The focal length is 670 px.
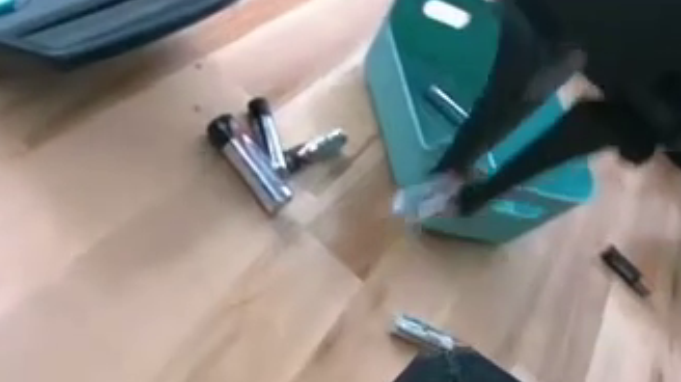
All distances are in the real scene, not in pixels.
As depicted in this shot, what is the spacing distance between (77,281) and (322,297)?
10.2 centimetres

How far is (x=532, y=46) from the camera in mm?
235

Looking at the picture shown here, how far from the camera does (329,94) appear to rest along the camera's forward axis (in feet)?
1.27

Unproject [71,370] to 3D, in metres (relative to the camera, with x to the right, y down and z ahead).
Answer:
(-0.090, 0.061, 0.227)

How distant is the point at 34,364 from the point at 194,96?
0.504 feet

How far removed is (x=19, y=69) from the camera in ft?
0.95

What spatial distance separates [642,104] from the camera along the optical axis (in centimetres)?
22.3

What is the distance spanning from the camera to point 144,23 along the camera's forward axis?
0.948ft

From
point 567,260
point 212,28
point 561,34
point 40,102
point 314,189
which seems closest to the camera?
point 561,34

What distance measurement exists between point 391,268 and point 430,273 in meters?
0.03

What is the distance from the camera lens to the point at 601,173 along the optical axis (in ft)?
1.67

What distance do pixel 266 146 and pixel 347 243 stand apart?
0.06 meters

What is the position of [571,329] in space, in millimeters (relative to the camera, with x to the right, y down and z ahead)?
(134, 80, 375)

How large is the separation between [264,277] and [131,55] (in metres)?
0.12

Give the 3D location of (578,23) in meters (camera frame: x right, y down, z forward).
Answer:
(0.077, -0.054, 0.219)

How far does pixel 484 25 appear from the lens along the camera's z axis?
43.6cm

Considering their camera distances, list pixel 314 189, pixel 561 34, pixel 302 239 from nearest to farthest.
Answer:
1. pixel 561 34
2. pixel 302 239
3. pixel 314 189

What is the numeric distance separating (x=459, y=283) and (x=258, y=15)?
0.621 feet

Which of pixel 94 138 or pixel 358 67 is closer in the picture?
pixel 94 138

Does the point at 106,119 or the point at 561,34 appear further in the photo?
the point at 106,119

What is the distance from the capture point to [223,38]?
371 mm

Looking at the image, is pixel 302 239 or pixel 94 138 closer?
pixel 94 138

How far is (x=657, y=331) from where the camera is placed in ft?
1.38
